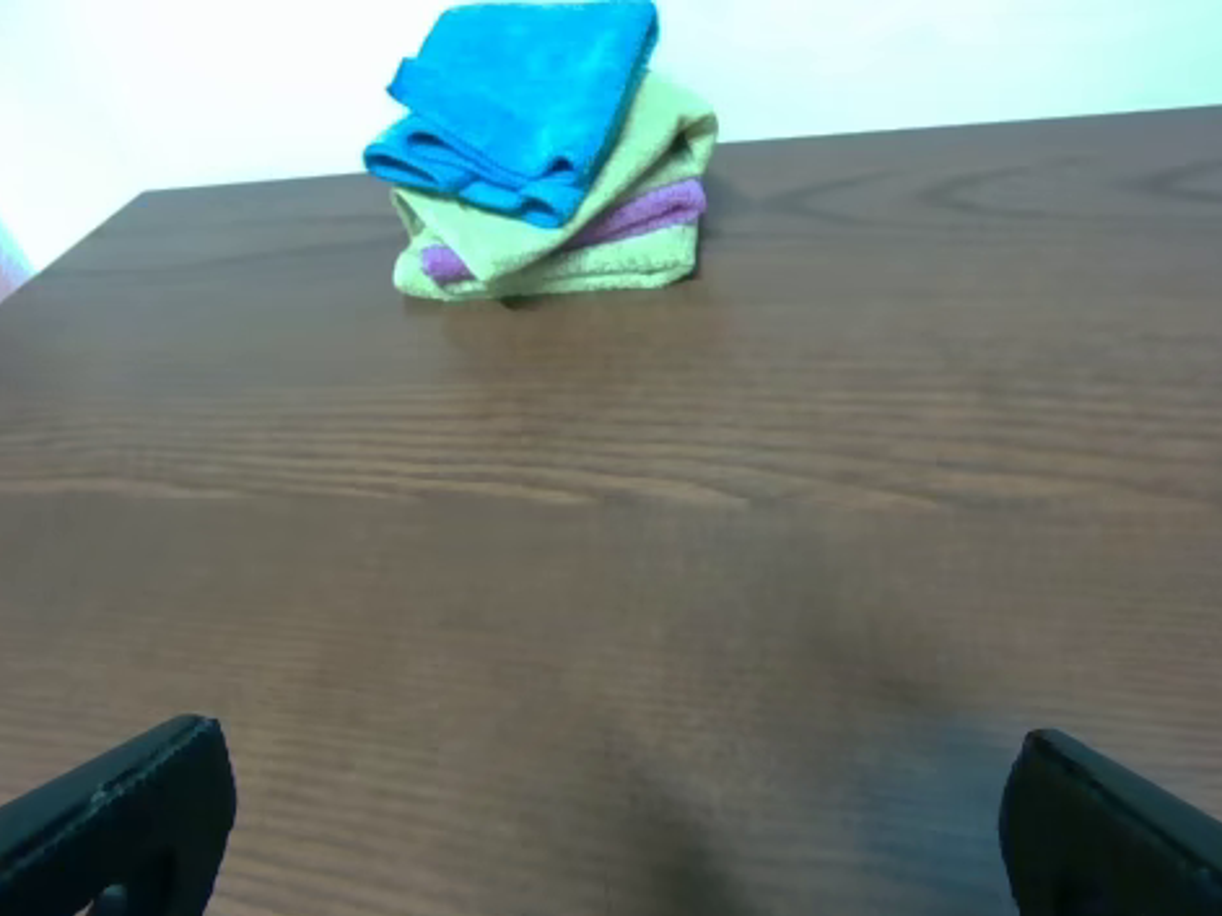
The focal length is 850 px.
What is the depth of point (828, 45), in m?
0.553
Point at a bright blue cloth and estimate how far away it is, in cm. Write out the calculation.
Position in the image: (515, 89)
Edges: (422, 54), (616, 129)
Size in pixels = √((616 − 422)² + (129 − 54)²) = 208 px
Actual size ≈ 10.7 cm
Depth = focal length × actual size / size in pixels = 850 × 10.7 / 208 = 43.7 cm
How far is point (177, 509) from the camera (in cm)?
37.4
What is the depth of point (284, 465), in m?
0.386
